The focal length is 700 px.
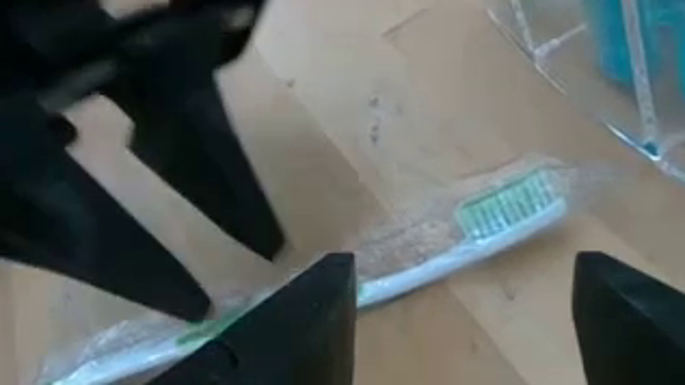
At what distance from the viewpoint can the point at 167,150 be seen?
0.227 m

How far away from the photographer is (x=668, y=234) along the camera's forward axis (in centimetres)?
18.9

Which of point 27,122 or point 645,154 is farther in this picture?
point 645,154

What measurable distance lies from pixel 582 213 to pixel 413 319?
0.195 ft

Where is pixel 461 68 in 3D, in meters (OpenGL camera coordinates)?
(0.048, 0.049, -0.273)

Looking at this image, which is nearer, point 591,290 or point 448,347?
point 591,290

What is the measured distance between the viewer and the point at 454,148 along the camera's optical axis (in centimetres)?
24.5

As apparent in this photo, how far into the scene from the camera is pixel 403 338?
0.667 ft

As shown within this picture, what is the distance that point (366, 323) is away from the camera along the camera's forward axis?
212 millimetres

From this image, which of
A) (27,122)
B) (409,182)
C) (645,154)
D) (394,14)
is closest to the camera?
(27,122)

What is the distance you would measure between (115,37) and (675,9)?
164 mm

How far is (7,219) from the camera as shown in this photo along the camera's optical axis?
0.649 feet

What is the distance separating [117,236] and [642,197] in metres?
0.148

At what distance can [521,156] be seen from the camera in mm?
230

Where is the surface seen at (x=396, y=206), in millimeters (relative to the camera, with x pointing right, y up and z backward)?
(19, -5, -239)

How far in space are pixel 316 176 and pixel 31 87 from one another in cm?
10.3

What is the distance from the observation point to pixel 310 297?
88 millimetres
